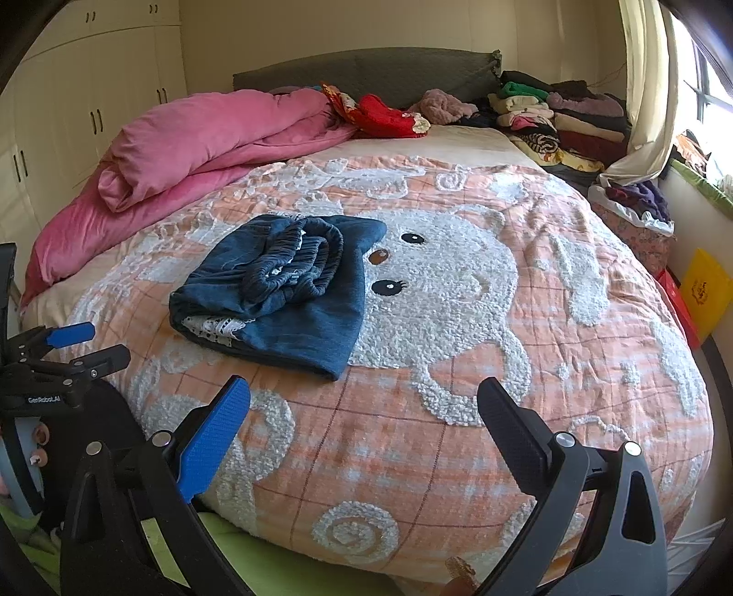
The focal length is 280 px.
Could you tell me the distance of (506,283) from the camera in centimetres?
27.6

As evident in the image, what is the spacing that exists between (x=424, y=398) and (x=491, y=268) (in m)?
0.17

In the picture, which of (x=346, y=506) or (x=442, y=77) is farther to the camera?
(x=442, y=77)

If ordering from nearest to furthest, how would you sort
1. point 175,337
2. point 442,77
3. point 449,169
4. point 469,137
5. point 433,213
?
point 175,337, point 433,213, point 449,169, point 469,137, point 442,77

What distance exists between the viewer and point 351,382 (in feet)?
0.70

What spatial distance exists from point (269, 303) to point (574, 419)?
0.28m

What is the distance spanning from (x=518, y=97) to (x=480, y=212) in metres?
1.49

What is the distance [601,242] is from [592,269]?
110 millimetres

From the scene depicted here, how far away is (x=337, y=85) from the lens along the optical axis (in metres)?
1.64

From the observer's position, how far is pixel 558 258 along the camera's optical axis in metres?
0.30

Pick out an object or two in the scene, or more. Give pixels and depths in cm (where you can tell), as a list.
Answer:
- yellow box (706, 289)
- curtain (646, 92)
- headboard (376, 74): 154.2 cm

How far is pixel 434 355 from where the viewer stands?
22.3 cm

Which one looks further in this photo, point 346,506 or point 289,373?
point 289,373

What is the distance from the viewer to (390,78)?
60.63 inches

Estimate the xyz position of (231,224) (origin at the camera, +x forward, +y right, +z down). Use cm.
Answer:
(44.3, -23.1, -13.4)

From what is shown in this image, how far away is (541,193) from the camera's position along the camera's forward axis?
493mm

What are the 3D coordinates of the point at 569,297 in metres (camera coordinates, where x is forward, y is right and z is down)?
(0.255, 0.231, -0.005)

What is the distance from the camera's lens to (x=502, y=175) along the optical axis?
1.837 ft
